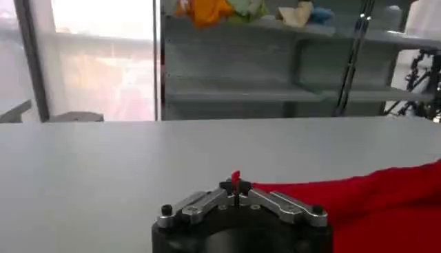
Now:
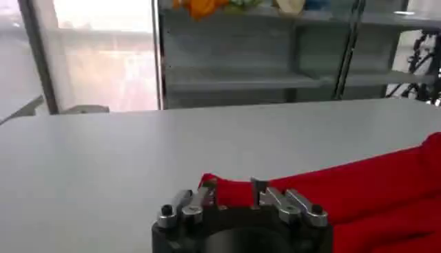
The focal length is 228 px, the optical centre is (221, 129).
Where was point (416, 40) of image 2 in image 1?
[414, 59]
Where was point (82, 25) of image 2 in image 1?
[80, 31]
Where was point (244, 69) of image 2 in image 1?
[244, 80]
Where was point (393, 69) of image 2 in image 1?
[392, 86]
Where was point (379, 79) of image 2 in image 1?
[379, 96]
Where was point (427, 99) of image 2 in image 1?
[425, 117]
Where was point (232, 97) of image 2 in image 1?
[231, 109]
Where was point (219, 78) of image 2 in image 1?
[219, 88]
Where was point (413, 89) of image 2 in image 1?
[410, 106]
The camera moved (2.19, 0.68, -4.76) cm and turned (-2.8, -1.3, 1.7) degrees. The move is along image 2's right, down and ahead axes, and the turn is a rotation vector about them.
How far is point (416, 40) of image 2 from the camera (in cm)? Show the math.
Match in image 1: (414, 59)
Lens distortion: small
Corrected for the turn = (414, 59) rotated by (2.8, 1.3, -1.7) degrees = (424, 39)
Parallax in x = 424 - 416 = 8 px, too small to triangulate
Depth by eye ≈ 193.2 cm
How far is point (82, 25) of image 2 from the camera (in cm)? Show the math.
Match in image 1: (80, 31)
Lens distortion: small
Corrected for the turn = (80, 31) rotated by (2.8, 1.3, -1.7) degrees = (81, 23)
Parallax in y = 23 - 25 = -2 px, too small to triangulate
Depth by eye ≈ 138.1 cm
